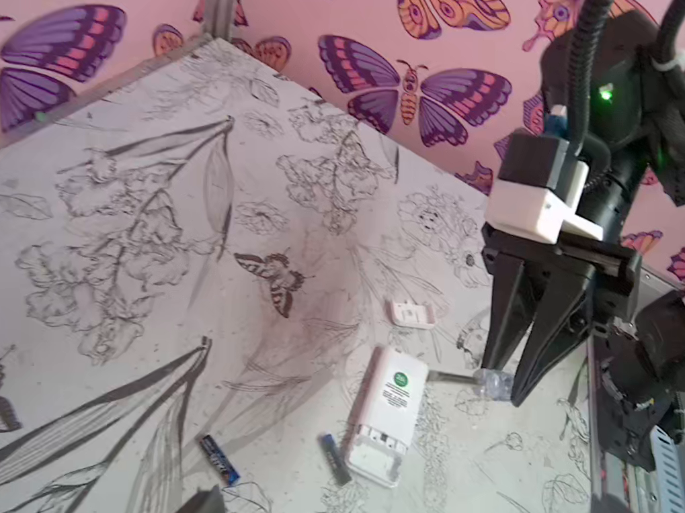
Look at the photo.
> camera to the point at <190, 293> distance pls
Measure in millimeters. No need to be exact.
~474mm
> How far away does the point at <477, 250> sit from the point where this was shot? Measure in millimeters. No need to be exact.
~651mm
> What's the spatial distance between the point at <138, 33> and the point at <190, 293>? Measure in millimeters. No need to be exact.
~407mm
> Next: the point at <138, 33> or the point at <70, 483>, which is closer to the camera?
the point at <70, 483>
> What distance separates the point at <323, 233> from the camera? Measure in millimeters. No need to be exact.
~580mm
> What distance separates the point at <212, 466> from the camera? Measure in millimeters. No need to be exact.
~381mm
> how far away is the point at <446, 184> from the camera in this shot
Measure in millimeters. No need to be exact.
~731mm
